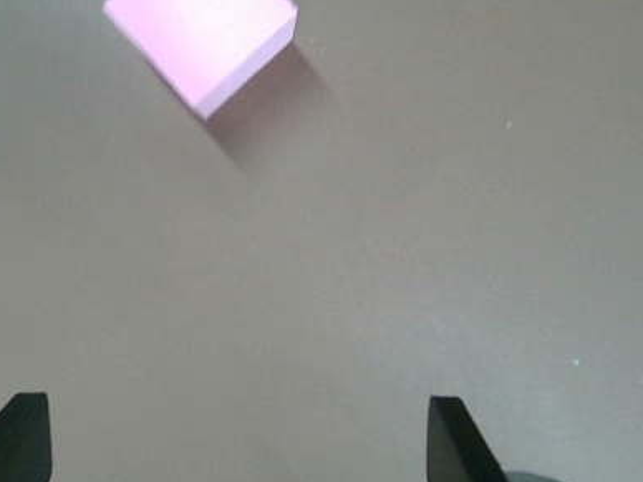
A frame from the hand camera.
Measured from the camera, the spot at (632, 262) is three hundred fifty-four millimetres away.
The picture puts the spot at (398, 178) at a depth of three hundred forty-one millimetres.
From the look of it, the spot at (590, 287) is three hundred fifty-four millimetres from the camera.
